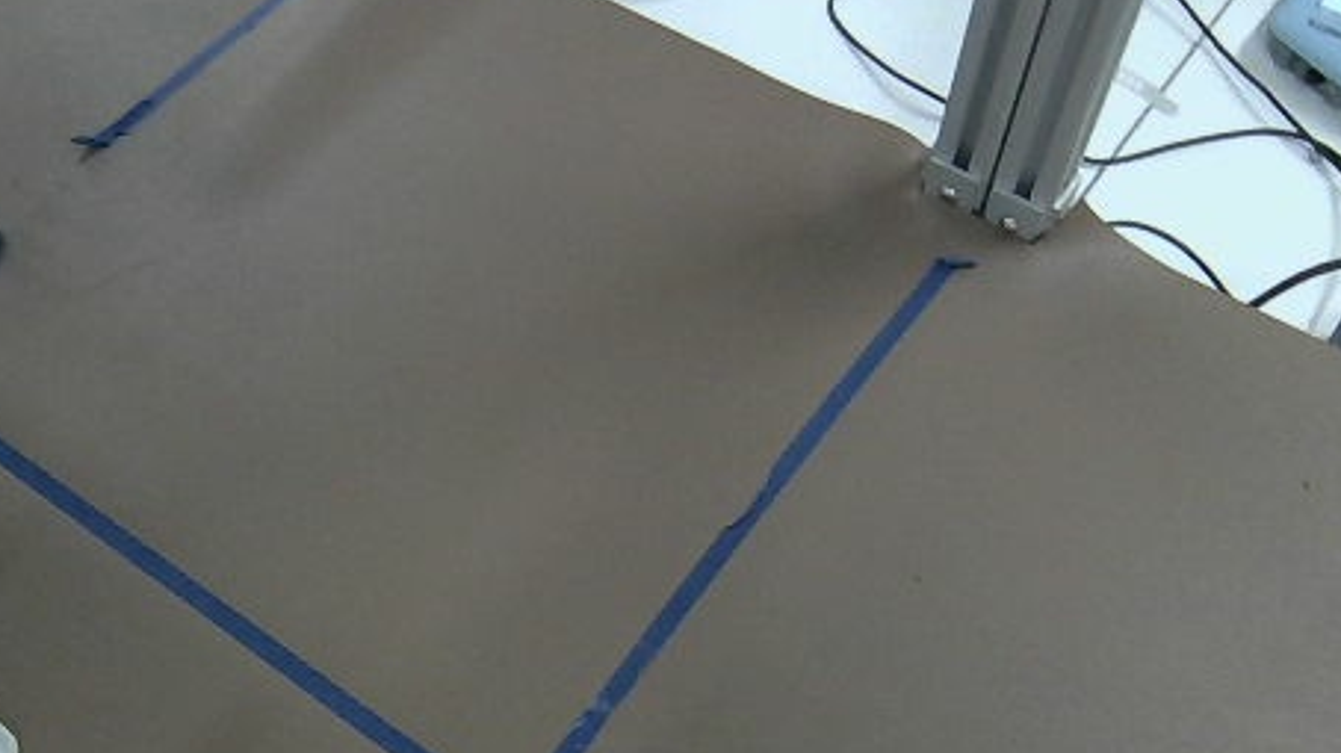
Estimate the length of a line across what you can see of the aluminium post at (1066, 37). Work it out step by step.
Actual size ≈ 6.4 cm
Edges: (972, 4), (1120, 56)
Size in the image = √((1120 − 972)² + (56 − 4)²) = 157 px
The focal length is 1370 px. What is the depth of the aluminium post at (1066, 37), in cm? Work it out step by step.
Depth = focal length × actual size ÷ size in the image = 1370 × 6.4 ÷ 157 = 55.8 cm
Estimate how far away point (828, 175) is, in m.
0.687
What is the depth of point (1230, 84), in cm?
84.3
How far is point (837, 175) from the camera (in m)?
0.686
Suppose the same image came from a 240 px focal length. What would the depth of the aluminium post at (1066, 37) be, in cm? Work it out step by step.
Depth = focal length × actual size ÷ size in the image = 240 × 6.4 ÷ 157 = 9.8 cm
